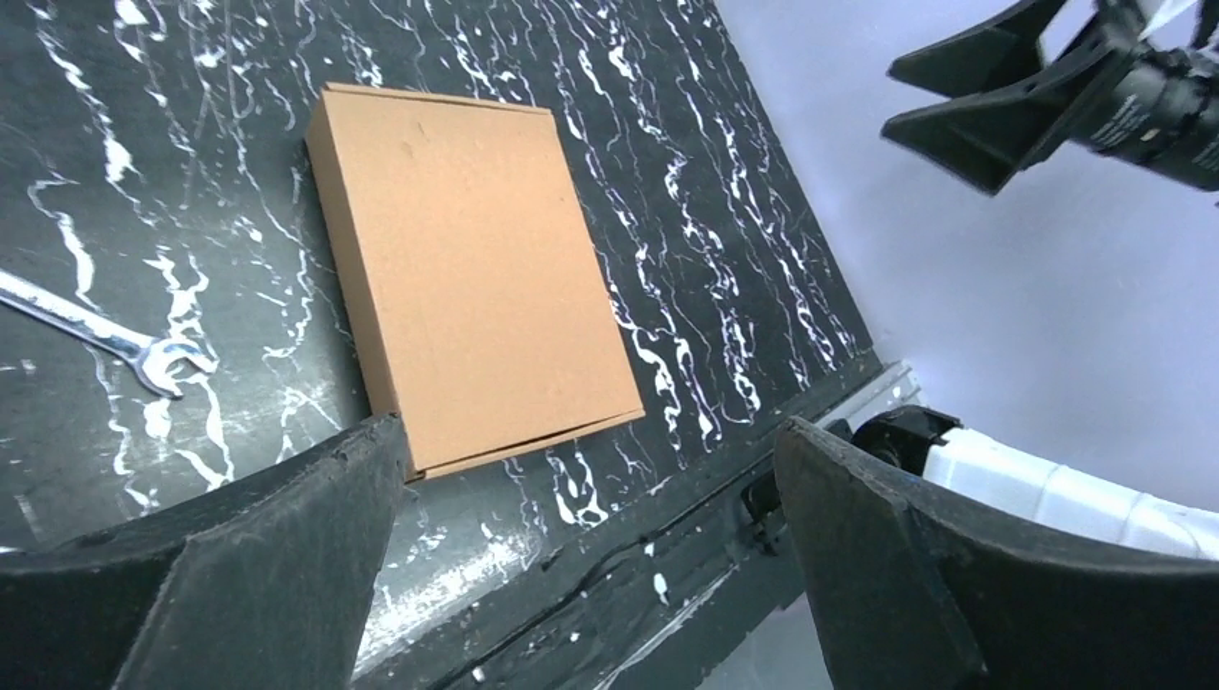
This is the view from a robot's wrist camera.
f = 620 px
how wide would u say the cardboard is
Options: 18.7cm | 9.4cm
18.7cm
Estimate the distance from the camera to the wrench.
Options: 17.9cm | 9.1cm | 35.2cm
35.2cm
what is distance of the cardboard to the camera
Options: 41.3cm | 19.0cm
41.3cm
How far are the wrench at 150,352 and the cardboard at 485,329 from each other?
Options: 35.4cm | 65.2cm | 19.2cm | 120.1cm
19.2cm
